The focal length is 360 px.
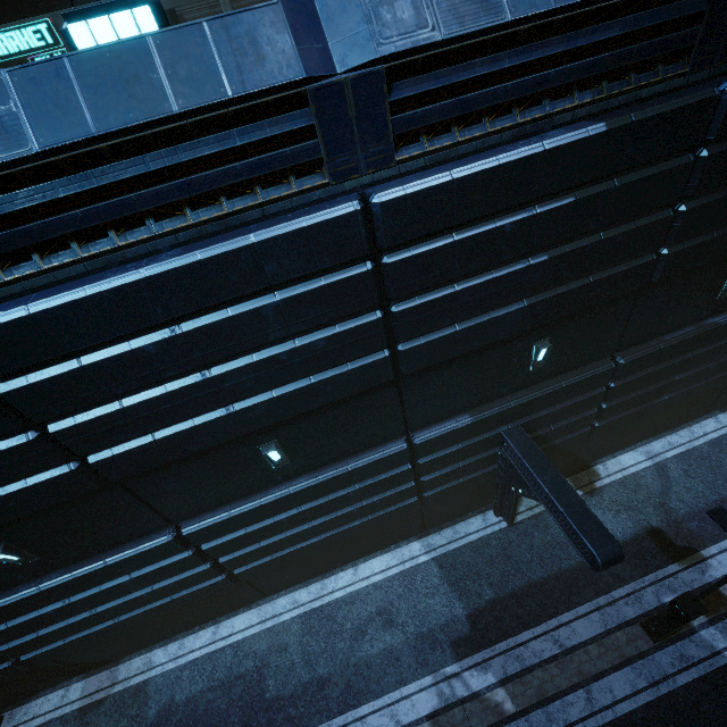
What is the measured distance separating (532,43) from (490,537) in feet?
43.2

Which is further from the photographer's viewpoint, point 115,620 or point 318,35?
point 115,620

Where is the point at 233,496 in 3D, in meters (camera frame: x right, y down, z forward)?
(-3.08, 3.16, 8.62)

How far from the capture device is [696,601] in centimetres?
847

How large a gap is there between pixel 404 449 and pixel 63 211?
7.82 metres

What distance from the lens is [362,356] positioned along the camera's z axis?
22.9 ft

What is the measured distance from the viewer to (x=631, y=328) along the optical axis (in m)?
9.23

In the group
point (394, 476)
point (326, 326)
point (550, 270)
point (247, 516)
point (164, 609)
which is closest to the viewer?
point (326, 326)

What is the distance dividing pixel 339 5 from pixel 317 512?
1004 cm

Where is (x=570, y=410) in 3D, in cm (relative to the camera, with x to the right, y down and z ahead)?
(597, 136, 1047)

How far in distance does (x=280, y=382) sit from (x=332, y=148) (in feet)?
12.6

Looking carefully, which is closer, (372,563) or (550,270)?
(550,270)

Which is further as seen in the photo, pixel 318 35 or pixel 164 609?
pixel 164 609

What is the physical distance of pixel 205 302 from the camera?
5.29 m

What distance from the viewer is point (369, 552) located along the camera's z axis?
12883mm

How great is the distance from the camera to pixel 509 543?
40.8ft

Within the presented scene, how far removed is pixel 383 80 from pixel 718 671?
15325 mm

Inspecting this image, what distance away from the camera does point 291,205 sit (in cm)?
522

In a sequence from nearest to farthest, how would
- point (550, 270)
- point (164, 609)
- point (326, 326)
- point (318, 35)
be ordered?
point (318, 35) < point (326, 326) < point (550, 270) < point (164, 609)

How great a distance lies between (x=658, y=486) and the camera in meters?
12.8

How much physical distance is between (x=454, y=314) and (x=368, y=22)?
14.4 feet

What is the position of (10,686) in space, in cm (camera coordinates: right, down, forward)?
(-1076, 986, 1109)

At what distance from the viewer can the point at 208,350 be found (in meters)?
5.79
